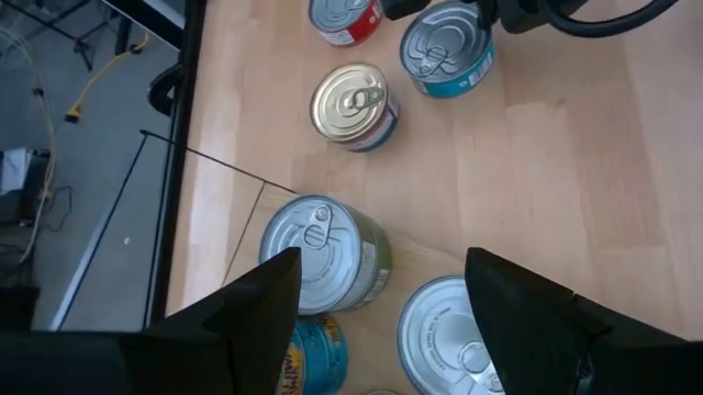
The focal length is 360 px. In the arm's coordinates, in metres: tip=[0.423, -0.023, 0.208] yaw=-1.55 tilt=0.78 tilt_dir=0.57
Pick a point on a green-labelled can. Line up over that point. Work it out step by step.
Green-labelled can: pixel (324, 252)
Going straight down, the gripper lands at: (488, 293)
Gap right in the image: about -0.094 m
Gap up in the image: about 0.025 m
Image right, in the arm's axes = (cos(yaw), sin(yaw)) = (cos(-1.55), sin(-1.55)) = (0.021, -1.000)
Image up, in the arm's axes = (-sin(yaw), cos(yaw)) = (1.000, 0.021)
Move = gap right * image right + gap up * image up = -0.094 * (0.021, -1.000) + 0.025 * (1.000, 0.021) = (0.023, 0.095) m
Goal = tip + move = (0.423, -0.023) + (0.023, 0.095) = (0.446, 0.072) m
Distance to move = sqrt(0.023^2 + 0.095^2) = 0.098 m
Lined up to begin with (within 0.02 m)? 0.098 >= 0.02, so no
